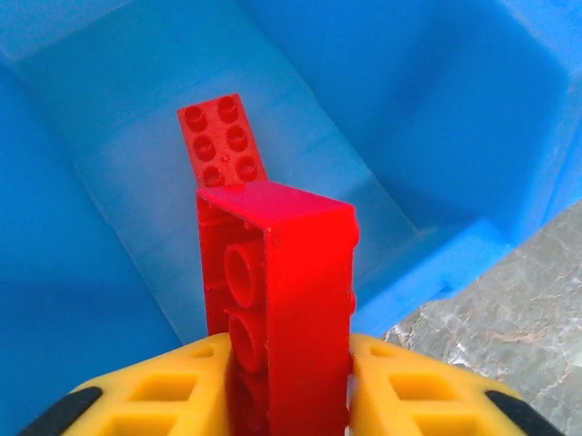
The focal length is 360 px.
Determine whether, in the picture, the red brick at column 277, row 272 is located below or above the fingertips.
above
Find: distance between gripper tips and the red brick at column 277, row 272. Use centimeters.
4.2 centimeters
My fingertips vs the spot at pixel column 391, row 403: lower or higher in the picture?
higher
